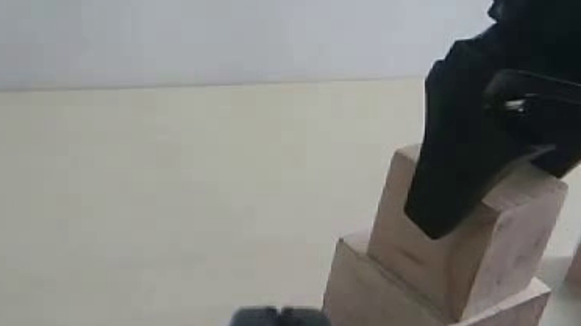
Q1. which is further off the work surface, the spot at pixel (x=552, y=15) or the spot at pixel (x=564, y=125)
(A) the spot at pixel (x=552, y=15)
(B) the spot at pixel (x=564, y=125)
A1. (A)

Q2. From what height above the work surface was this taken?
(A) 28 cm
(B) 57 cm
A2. (A)

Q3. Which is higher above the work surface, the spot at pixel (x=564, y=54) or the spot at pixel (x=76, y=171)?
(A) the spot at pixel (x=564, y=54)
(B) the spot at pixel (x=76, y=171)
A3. (A)

